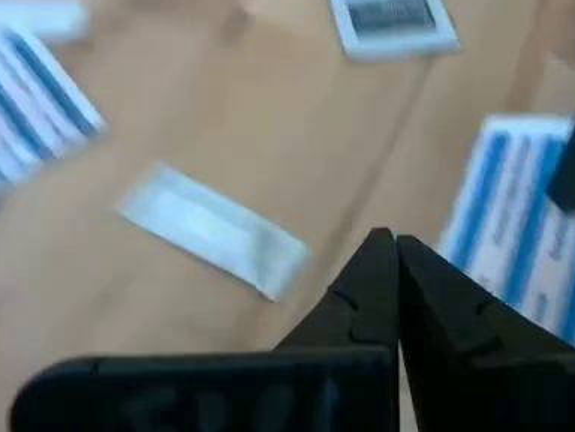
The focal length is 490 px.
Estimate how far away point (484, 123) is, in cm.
19.2
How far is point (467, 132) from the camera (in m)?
0.190
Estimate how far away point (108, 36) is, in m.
0.195
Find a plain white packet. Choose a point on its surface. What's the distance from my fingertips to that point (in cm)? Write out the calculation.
Where the fingertips would meet: at (401, 254), depth ≈ 11.0 cm
Plain white packet: at (210, 228), depth ≈ 15.9 cm
Forward = object depth − fingertip depth = 15.9 − 11.0 = 4.9 cm
Right of the fingertips ≈ -5.8 cm
Down from the fingertips ≈ 0.0 cm
Total distance = √(forward² + right² + down²) = √(4.9² + (-5.8)² + 0.0²) = 7.6 cm
